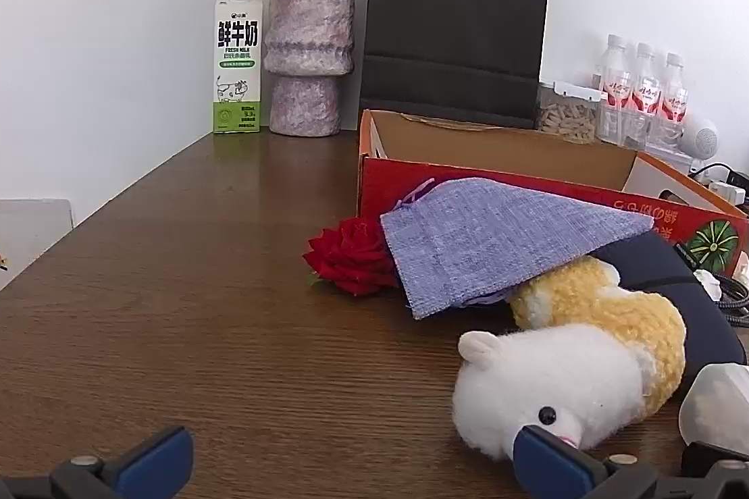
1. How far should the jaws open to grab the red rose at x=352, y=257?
roughly 0.046 m
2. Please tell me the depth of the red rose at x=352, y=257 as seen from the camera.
roughly 0.296 m
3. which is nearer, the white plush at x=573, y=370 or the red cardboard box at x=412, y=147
the white plush
